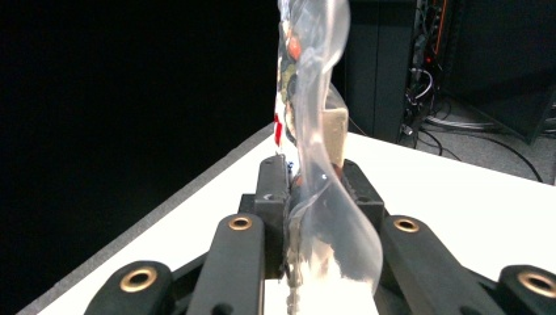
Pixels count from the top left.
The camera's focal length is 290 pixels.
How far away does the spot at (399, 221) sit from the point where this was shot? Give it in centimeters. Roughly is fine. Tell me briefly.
The spot at (399, 221) appears at a camera distance of 7cm.
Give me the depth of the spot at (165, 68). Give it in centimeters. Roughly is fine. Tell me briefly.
The distance from the camera to the spot at (165, 68) is 81cm.
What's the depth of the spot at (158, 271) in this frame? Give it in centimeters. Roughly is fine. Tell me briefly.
The camera is separated from the spot at (158, 271) by 6cm.
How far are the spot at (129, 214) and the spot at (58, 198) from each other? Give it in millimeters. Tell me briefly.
From the spot at (129, 214) to the spot at (58, 198) it is 207mm.
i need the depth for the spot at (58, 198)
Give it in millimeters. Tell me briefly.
In camera coordinates, the spot at (58, 198) has a depth of 676mm.
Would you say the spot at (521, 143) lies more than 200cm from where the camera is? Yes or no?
no
